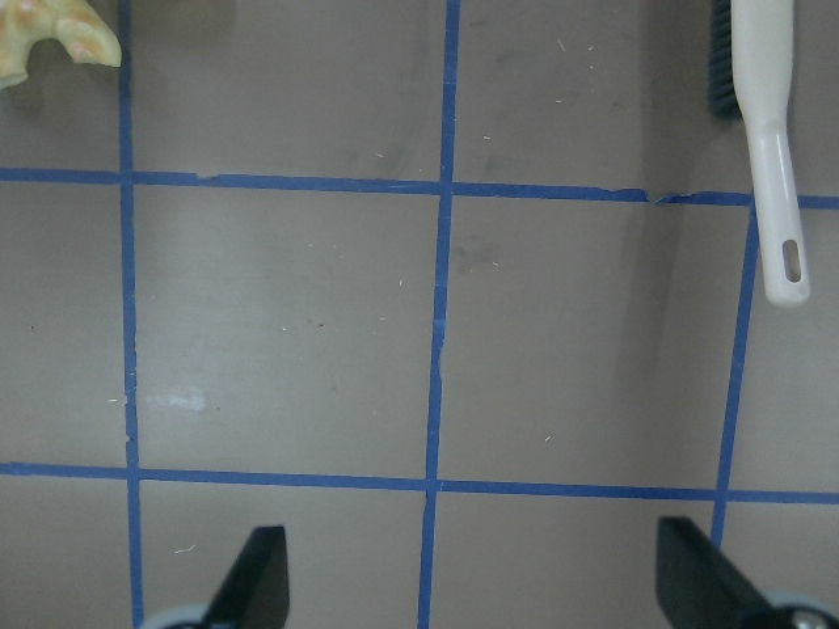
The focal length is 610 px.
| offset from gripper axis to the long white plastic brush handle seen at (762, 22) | right: 8.1 in and up: 8.8 in |
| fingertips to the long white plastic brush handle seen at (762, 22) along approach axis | 10.1 in |
